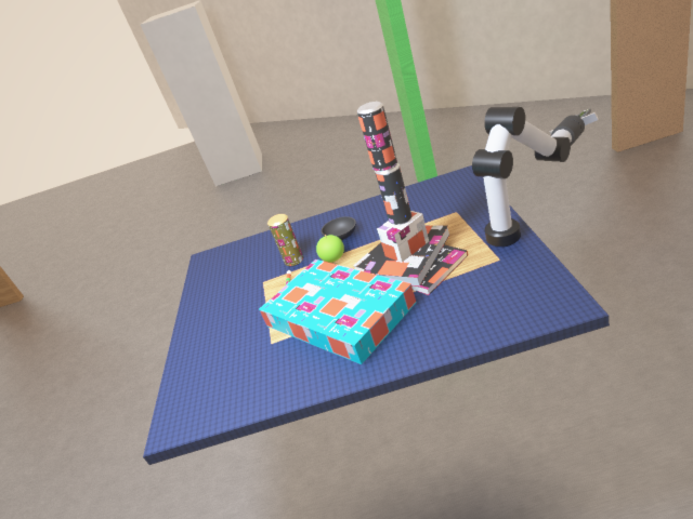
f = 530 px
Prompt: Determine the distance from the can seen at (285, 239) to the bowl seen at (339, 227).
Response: The distance is about 19.1cm.

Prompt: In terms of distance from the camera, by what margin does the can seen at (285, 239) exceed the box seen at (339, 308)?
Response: The gap is 24.4cm.

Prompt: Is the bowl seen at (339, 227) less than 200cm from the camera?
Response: yes

